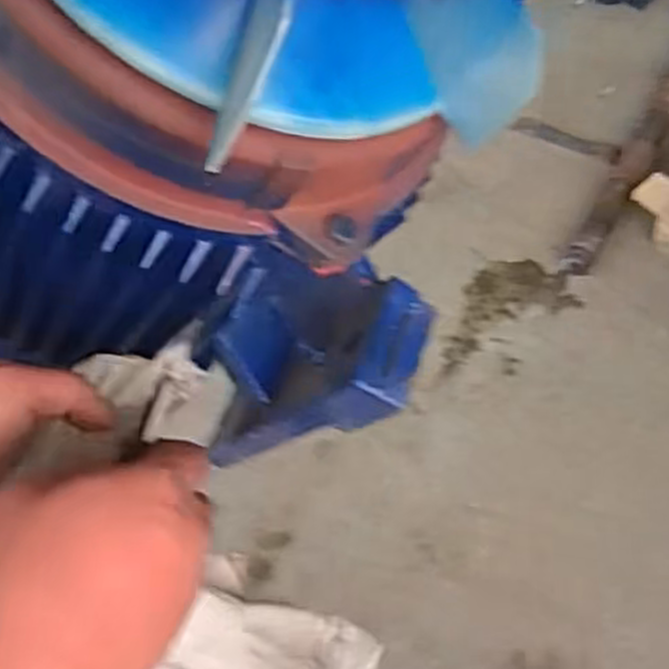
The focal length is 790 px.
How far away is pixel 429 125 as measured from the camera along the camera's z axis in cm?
32.7

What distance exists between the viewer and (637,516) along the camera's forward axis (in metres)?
1.197

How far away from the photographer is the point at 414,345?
38.4cm

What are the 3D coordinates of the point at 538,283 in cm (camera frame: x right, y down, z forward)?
(38.7, -9.7, 143.1)

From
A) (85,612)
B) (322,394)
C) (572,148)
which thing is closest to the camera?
(85,612)

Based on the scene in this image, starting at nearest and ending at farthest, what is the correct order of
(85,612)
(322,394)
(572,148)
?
(85,612)
(322,394)
(572,148)

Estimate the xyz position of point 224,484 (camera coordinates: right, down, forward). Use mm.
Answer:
(-170, 247, 1373)

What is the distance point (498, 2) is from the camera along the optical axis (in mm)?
272

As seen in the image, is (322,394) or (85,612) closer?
(85,612)

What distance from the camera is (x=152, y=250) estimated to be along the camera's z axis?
0.343 meters

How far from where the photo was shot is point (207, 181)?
0.316 m

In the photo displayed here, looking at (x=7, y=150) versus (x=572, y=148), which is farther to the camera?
(x=572, y=148)

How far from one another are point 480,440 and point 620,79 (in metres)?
0.878

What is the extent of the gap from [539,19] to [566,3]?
76 mm

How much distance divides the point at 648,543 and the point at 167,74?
113.0 centimetres

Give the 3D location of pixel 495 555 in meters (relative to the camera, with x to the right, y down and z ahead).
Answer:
(0.257, 0.346, 1.218)

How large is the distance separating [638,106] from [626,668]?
110.3 centimetres

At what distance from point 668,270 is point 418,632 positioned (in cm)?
76.9

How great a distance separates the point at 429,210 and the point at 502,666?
2.723ft

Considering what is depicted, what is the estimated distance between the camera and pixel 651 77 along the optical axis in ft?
5.173

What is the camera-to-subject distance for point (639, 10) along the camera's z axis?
5.578ft

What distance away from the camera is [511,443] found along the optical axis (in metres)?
1.290
